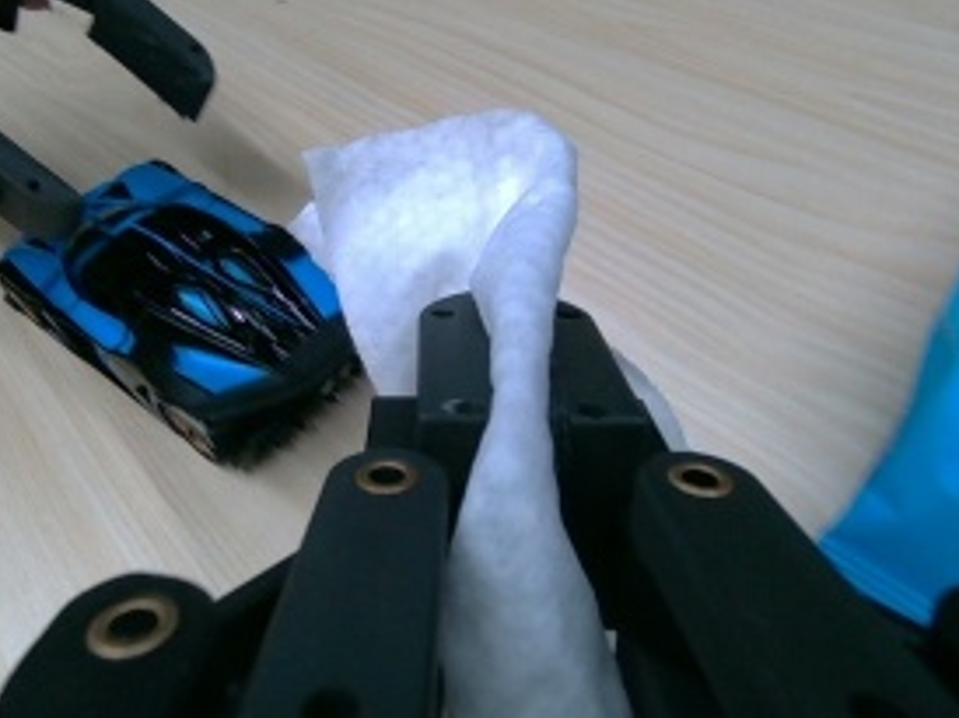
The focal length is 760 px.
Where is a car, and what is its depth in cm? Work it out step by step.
Position in the image: (183, 295)
Endpoints: (121, 387), (254, 215)
Size in the image = √((254 − 121)² + (387 − 215)²) = 217 px
Real size ≈ 6.3 cm
Distance from the camera = focal length × real size / size in the image = 760 × 6.3 / 217 = 22.1 cm
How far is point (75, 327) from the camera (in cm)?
21.5
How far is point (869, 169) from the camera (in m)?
0.247
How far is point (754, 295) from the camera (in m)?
0.217
